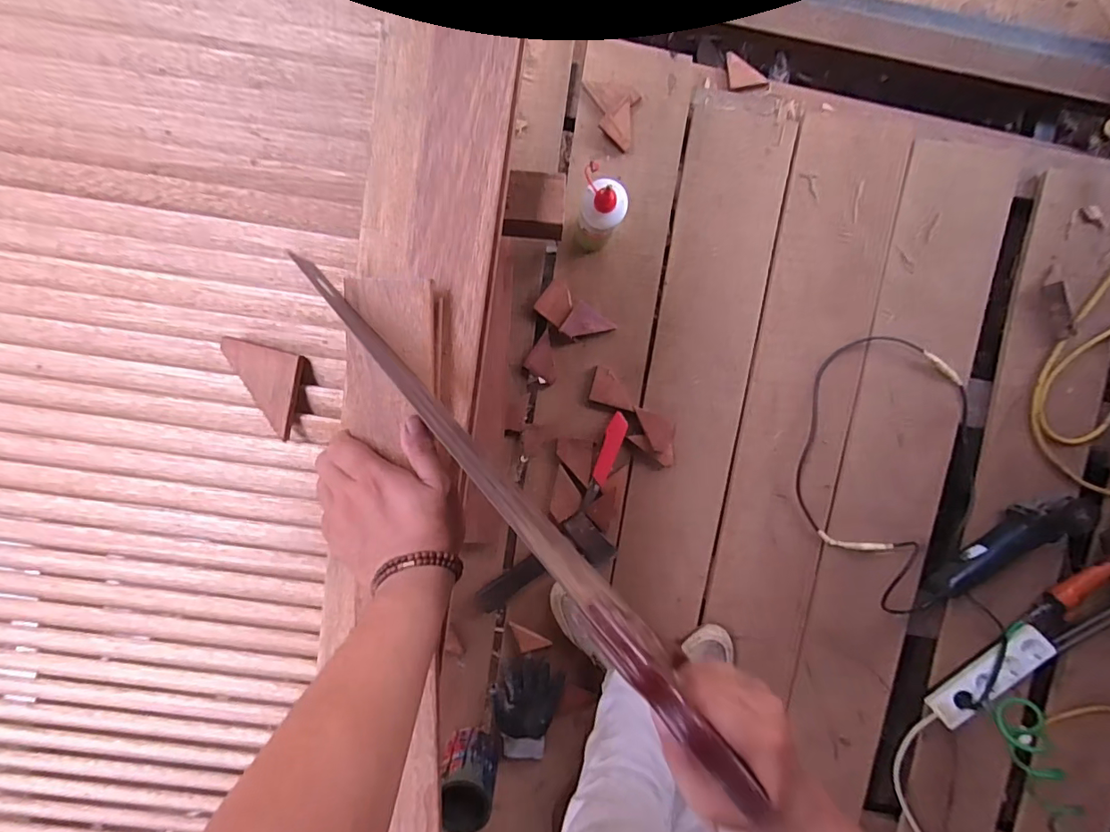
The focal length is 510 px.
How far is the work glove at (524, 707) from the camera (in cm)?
102.0
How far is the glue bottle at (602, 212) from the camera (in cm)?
77.9
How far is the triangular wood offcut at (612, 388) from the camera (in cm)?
92.2
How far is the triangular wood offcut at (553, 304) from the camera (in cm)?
89.7
